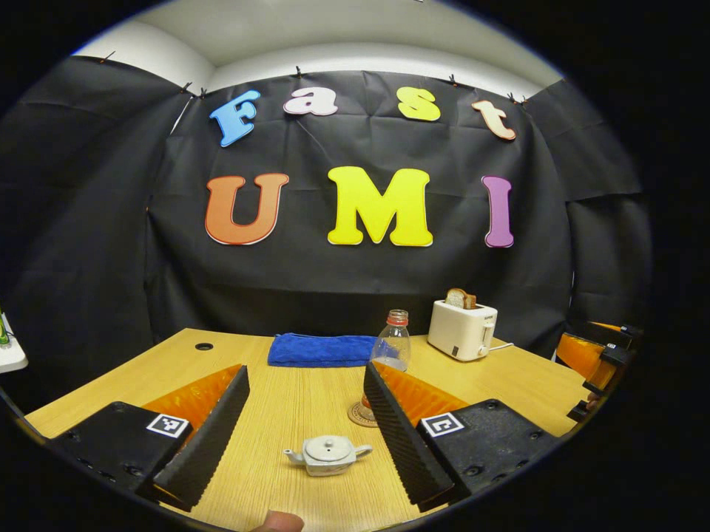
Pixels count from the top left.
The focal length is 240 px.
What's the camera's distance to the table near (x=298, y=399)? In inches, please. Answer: 14.5 in
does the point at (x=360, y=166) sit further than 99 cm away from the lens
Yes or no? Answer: No
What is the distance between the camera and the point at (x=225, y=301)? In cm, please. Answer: 68.3 cm
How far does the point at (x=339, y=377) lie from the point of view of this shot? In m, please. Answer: 0.477 m
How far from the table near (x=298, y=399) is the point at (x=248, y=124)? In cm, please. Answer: 110.5 cm
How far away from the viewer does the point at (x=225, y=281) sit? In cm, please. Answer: 67.9 cm
